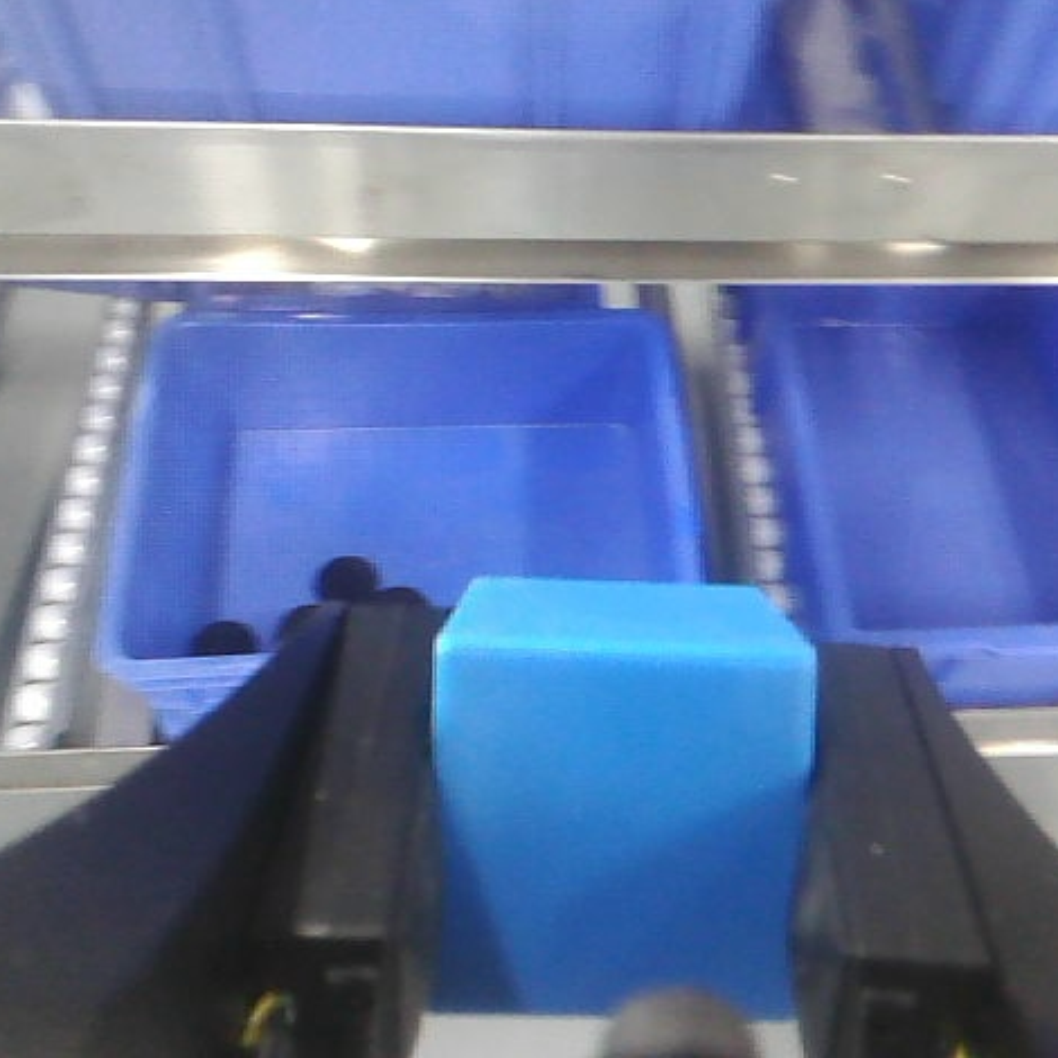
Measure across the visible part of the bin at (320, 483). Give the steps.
Real size: about 46.8 cm
Edges: (111, 546), (678, 377)
Size in pixels = sqrt((678 - 111)^2 + (546 - 377)^2) = 592 px
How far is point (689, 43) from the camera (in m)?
0.54
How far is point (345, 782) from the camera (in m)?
0.09
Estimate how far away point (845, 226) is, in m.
0.53
